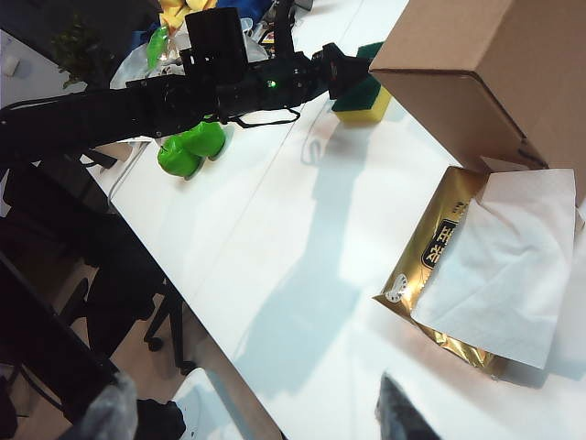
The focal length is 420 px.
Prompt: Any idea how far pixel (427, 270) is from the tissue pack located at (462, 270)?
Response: Best guess: 1.0 in.

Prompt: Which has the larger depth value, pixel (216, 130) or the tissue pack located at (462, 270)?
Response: Pixel (216, 130), I'd say.

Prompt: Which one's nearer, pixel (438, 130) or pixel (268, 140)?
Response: It's pixel (438, 130).

